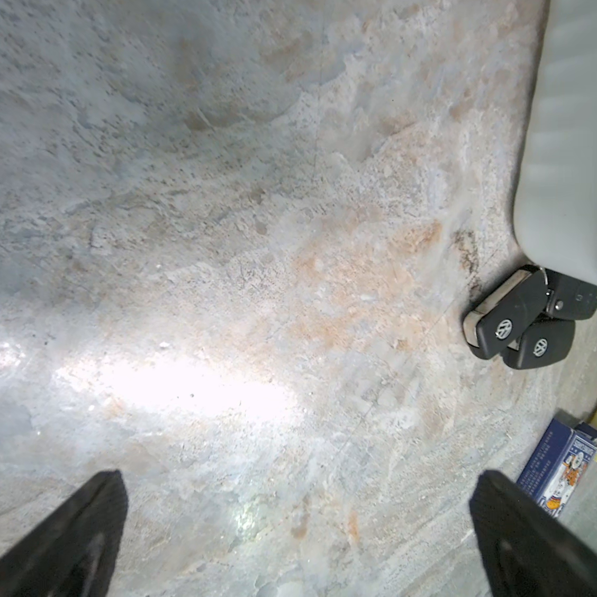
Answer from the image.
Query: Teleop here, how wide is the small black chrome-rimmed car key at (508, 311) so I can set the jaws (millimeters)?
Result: I'd put it at 32 millimeters.
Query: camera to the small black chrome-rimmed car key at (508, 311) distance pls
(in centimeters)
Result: 22 centimeters from the camera.
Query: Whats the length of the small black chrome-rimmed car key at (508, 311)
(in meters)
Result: Best guess, 0.06 meters.
